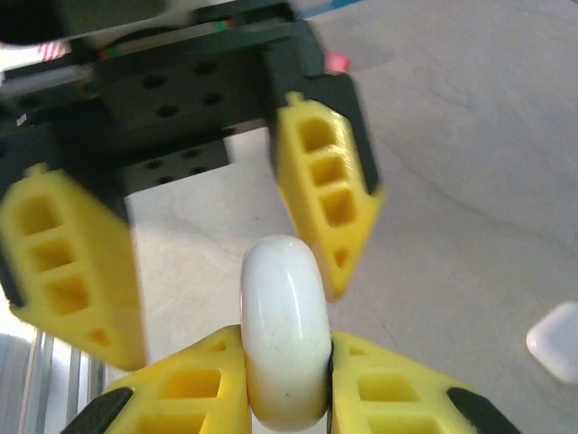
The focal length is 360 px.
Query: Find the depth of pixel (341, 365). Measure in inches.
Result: 2.8
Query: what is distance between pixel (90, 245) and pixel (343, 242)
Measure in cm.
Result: 7.5
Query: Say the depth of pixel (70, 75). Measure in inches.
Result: 4.5
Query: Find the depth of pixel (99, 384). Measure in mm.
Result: 320
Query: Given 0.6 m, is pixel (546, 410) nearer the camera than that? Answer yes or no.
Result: yes
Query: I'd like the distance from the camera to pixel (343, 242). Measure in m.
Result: 0.110
